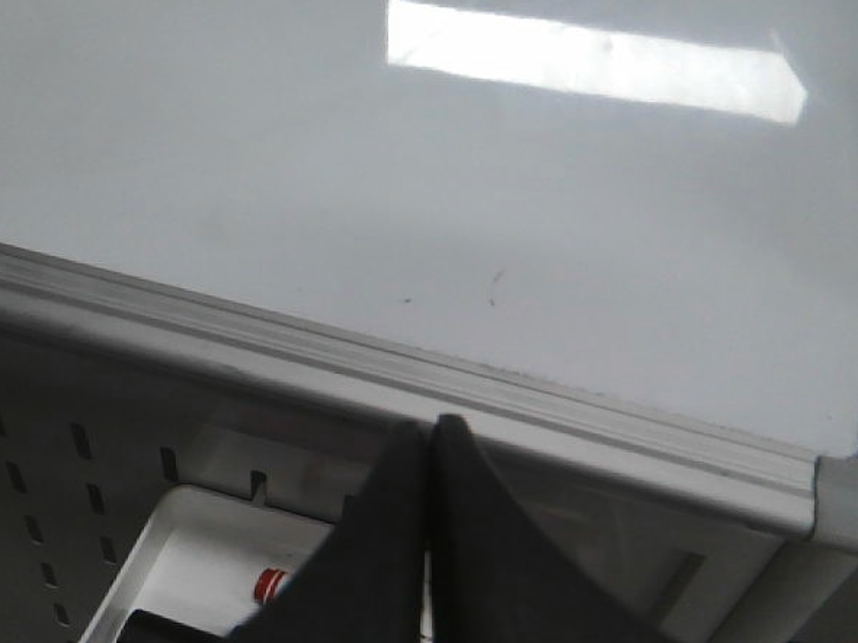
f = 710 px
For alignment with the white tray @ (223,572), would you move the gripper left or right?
left
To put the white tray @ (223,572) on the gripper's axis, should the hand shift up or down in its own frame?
down
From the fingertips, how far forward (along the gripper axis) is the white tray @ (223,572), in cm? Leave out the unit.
14.3
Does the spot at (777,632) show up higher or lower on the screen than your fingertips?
lower
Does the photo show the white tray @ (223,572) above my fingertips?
no
